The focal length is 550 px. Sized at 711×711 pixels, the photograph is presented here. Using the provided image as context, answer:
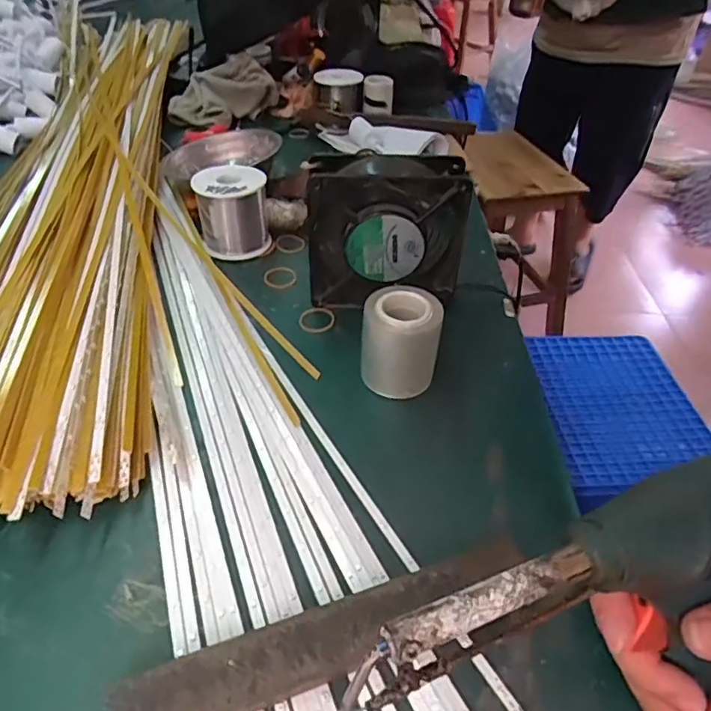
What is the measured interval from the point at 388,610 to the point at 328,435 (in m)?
0.128

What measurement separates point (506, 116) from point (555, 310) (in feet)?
3.062

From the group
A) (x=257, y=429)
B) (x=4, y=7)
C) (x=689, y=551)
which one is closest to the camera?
(x=689, y=551)

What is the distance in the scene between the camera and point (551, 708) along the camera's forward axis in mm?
255

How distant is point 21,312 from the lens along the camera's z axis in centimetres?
40.2

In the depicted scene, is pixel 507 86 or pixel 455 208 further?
pixel 507 86

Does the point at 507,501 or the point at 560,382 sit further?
the point at 560,382

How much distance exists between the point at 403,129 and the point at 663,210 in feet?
6.477

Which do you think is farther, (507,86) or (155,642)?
(507,86)

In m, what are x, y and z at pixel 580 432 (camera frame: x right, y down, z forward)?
(0.415, 0.143, 1.013)

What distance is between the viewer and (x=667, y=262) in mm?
2135

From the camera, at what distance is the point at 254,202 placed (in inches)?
20.10

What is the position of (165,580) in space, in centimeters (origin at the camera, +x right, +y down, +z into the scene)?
(-10.1, 12.0, 29.2)

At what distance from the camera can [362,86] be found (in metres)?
0.740

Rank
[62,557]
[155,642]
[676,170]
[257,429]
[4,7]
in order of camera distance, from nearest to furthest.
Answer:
[155,642], [62,557], [257,429], [4,7], [676,170]

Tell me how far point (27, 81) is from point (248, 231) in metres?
0.461

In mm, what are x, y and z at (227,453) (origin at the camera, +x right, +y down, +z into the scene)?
(-82, 64, 354)

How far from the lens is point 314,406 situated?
1.268ft

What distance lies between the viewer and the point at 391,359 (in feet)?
1.216

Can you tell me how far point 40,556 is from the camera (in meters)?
0.301

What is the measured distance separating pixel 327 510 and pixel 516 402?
0.538 ft

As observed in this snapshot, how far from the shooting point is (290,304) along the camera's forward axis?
0.477 m

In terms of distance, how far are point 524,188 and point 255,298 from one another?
0.964m
